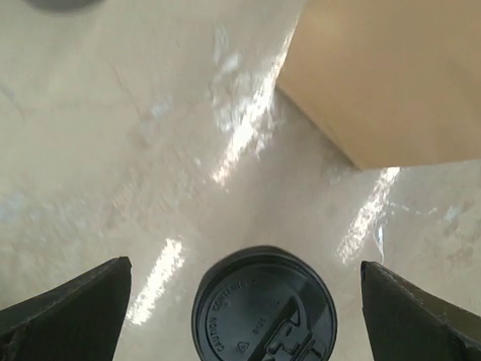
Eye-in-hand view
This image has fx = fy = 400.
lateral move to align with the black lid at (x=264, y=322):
Right 0.8 cm
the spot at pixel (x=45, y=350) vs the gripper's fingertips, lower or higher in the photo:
Lower
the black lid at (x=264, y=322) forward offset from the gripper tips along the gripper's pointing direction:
1.9 cm
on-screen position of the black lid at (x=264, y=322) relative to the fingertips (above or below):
Below
